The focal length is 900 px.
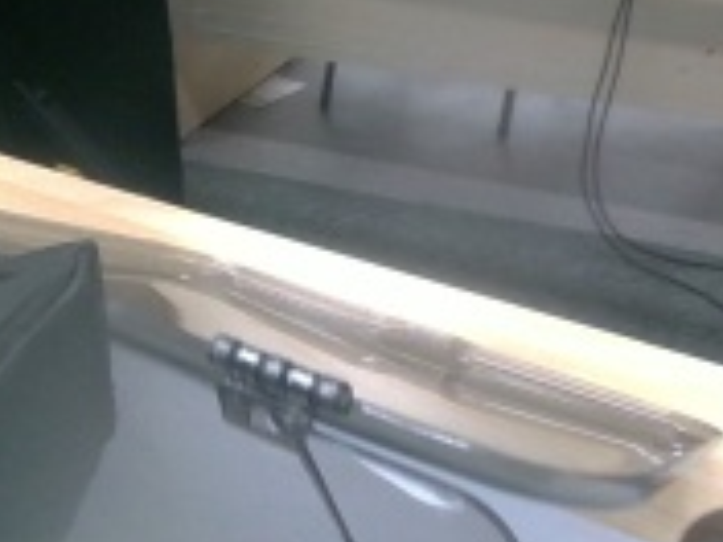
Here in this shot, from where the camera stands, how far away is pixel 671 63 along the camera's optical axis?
4.189ft

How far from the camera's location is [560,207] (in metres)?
1.587

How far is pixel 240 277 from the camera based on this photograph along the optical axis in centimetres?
40.0

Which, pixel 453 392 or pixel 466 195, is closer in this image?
pixel 453 392

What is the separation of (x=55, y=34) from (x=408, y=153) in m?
0.706

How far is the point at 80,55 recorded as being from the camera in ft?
4.625

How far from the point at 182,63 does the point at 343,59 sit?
17.17 inches

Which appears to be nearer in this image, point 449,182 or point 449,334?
point 449,334

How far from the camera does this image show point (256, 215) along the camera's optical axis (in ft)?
5.473

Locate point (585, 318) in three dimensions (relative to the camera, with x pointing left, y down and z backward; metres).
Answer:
(-0.342, 0.071, -1.346)

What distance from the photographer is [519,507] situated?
0.847 feet

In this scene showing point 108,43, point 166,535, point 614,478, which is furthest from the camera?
point 108,43

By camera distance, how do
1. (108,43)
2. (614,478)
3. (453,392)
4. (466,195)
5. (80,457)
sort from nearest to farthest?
(80,457), (614,478), (453,392), (108,43), (466,195)

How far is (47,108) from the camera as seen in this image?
1483 mm

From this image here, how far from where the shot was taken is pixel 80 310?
0.284 feet

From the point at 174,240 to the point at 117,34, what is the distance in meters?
1.018

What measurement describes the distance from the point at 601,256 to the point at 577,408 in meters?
1.195

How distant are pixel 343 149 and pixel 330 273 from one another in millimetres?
1453

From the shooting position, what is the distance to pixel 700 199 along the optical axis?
1.563 m

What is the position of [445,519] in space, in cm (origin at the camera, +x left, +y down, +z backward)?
(-2.4, 7.0, -25.5)

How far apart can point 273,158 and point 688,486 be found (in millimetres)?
1589

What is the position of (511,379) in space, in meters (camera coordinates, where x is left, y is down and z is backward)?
(-0.057, 0.041, -0.336)

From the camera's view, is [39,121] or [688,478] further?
[39,121]
